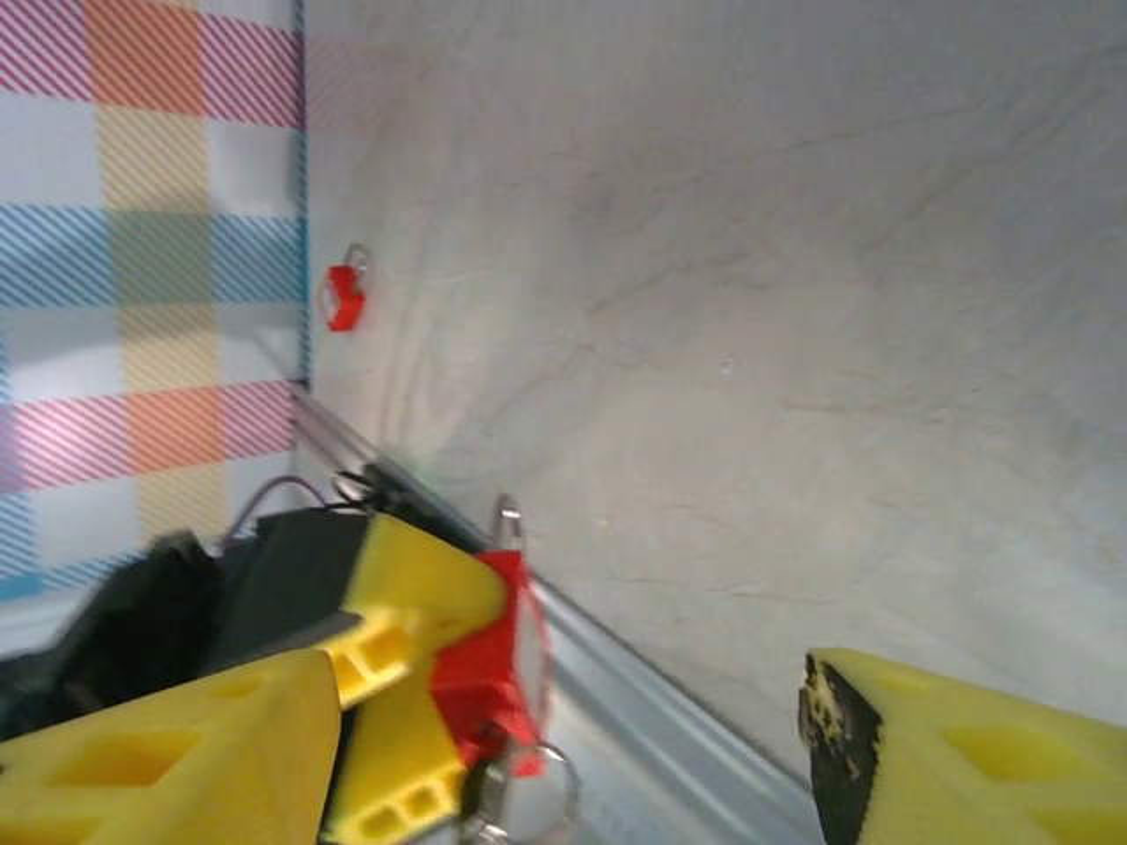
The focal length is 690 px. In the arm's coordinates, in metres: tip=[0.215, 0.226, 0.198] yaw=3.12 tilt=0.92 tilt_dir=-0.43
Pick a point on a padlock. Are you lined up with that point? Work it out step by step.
Padlock: pixel (490, 661)
Going straight down, the gripper lands at: (1038, 479)
Offset right in the picture ≈ -0.060 m
Offset up in the picture ≈ -0.029 m
Picture right, in the arm's axes = (cos(yaw), sin(yaw)) = (cos(3.12), sin(3.12)) = (-1.000, 0.022)
Picture up, in the arm's axes = (-sin(yaw), cos(yaw)) = (-0.022, -1.000)
Move = offset right * picture right + offset up * picture up = -0.060 * (-1.000, 0.022) + (-0.029) * (-0.022, -1.000) = (0.061, 0.028) m
Target = tip + move = (0.215, 0.226) + (0.061, 0.028) = (0.276, 0.254) m
Distance to move = sqrt(0.061^2 + 0.028^2) = 0.067 m
Lined up (within 0.02 m)? 0.067 >= 0.02, so no
